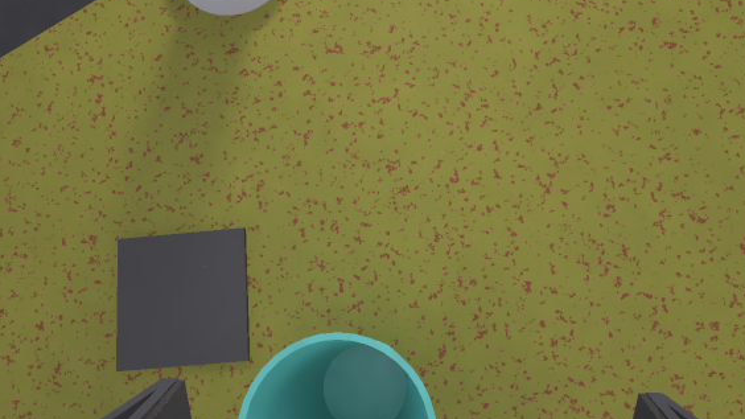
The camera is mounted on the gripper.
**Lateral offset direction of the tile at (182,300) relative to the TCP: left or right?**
left

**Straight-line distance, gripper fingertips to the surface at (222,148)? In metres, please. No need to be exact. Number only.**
0.26

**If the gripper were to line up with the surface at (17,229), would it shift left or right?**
left

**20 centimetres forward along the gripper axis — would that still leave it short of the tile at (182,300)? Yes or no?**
No

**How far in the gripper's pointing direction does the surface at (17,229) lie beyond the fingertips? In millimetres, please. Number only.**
190

